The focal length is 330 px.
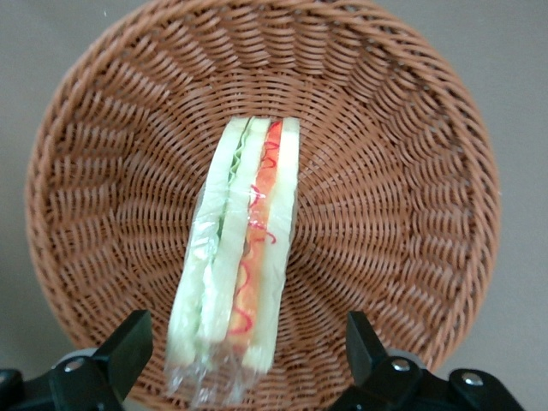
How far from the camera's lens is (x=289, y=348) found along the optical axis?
264 mm

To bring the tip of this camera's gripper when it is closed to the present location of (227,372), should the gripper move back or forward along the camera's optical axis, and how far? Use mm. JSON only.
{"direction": "back", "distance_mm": 18}

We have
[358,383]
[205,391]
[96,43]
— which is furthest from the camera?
[96,43]

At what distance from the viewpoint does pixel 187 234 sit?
0.251 metres

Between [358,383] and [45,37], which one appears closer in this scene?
[358,383]

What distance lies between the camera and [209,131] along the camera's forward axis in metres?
0.239

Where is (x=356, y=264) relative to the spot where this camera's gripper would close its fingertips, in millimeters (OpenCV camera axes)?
(73, -11, 89)

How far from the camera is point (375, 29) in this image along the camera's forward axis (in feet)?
0.595

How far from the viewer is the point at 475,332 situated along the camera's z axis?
274 mm

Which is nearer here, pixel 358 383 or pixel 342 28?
pixel 358 383

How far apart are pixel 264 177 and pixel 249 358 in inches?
3.56

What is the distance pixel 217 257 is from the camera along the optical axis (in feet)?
0.514

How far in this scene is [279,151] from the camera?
193 mm

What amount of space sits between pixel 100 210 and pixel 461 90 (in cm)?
24.7

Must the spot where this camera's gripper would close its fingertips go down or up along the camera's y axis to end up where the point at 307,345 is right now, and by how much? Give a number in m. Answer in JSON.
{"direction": "down", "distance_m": 0.056}

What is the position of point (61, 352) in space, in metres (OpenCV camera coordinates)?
(-0.187, 0.123, 0.286)

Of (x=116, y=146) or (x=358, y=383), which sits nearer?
(x=358, y=383)

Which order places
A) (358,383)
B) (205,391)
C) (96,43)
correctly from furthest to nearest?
(96,43) → (205,391) → (358,383)

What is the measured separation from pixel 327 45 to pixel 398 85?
0.050 metres

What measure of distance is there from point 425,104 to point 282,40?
0.096m

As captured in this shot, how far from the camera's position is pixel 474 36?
234 mm

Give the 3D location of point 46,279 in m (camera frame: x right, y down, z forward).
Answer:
(-0.151, 0.046, 0.217)

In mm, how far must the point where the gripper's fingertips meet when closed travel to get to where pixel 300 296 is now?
102

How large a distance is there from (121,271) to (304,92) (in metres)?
0.191

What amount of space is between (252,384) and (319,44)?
191mm

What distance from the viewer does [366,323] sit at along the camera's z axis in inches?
5.24

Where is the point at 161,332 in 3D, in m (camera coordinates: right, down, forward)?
(-0.089, 0.095, 0.256)
